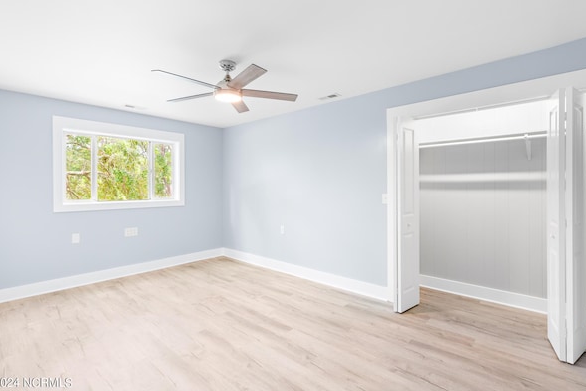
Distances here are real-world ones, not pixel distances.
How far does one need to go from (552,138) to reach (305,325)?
2.69m

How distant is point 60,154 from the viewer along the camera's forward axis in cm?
406

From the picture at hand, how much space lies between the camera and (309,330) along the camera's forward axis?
2861 mm

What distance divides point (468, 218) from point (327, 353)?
2450 mm

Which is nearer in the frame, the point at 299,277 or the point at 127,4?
the point at 127,4

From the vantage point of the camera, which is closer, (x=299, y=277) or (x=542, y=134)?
(x=542, y=134)

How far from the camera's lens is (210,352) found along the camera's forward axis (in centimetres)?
252

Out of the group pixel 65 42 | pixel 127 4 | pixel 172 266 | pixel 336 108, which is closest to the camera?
pixel 127 4

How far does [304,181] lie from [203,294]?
2.05 m

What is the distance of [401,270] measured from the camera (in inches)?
125

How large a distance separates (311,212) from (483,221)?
2.18 metres

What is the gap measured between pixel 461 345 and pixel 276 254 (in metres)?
2.94

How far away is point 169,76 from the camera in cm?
318

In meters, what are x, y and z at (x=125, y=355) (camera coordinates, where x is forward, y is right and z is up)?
(2.49, -1.34, -1.28)

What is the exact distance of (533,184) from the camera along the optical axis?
3198mm

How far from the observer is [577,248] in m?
2.21

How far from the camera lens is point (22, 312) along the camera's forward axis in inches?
132

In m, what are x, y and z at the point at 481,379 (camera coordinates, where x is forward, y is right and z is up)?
(2.09, 1.32, -1.28)

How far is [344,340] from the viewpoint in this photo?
105 inches

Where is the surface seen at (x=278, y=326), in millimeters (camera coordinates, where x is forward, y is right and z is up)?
(2953, -142, -1268)

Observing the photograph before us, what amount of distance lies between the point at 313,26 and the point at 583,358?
10.7ft

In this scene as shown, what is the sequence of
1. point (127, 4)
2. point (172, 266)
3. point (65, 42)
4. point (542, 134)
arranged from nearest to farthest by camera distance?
point (127, 4)
point (65, 42)
point (542, 134)
point (172, 266)
